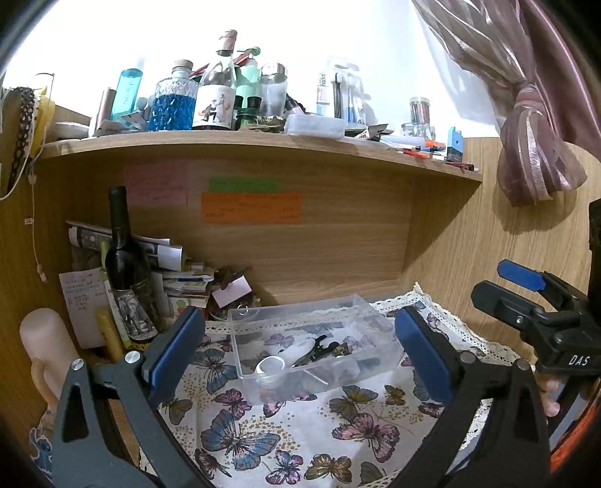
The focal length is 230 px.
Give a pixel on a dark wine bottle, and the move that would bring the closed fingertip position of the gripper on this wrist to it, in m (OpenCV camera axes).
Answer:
(124, 259), offset (-0.236, -0.012, 0.113)

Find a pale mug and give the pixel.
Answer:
(45, 342)

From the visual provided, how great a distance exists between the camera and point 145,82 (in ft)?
1.062

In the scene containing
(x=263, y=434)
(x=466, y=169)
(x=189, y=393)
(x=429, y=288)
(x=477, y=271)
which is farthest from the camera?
(x=429, y=288)

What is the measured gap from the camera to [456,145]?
37.9cm

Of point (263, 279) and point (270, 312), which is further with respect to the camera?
point (263, 279)

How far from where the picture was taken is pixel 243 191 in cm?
44.5

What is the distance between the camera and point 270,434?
0.701 feet

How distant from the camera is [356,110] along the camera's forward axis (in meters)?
0.431

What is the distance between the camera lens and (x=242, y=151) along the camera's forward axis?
283 mm

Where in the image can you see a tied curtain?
[533, 150]

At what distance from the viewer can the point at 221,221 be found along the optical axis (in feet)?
1.470

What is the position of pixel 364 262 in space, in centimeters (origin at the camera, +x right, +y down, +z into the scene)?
(16.4, 5.2, 57.6)

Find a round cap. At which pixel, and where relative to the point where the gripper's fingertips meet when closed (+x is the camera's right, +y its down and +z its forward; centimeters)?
(271, 365), offset (-4.0, 13.9, 16.0)

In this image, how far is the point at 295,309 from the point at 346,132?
320 millimetres

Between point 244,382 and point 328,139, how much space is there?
30.7 cm

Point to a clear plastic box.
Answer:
[376,360]

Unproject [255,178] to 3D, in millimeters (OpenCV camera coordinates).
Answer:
(-90, -128, 445)

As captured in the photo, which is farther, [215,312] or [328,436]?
[215,312]

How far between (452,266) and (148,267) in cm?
59.3

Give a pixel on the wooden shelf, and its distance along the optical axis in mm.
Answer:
(263, 142), 230 mm

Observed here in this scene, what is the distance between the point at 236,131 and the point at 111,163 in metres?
0.347

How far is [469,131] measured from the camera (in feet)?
1.308
